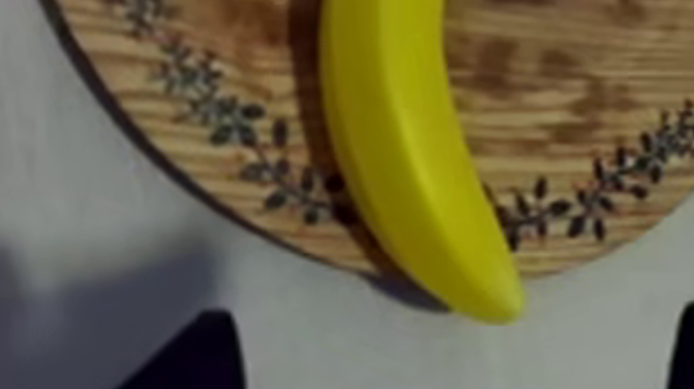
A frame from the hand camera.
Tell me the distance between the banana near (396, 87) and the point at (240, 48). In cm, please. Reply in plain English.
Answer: Measured in 3D, the distance from the banana near (396, 87) to the point at (240, 48) is 5.3 cm.
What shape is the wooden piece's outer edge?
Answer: Curved, like part of a circle
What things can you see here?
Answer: A yellow banana, a wooden board with a leafy pattern, a pale surface and dark gripper tips
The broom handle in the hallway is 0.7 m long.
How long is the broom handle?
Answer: 0.7 m
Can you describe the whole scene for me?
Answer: A smooth yellow banana lies across a wooden board decorated with a dark leafy vine pattern, its tip hanging past the rim. The board sits on a pale grey surface with some shadows. Two dark gripper tips show at the bottom corners.
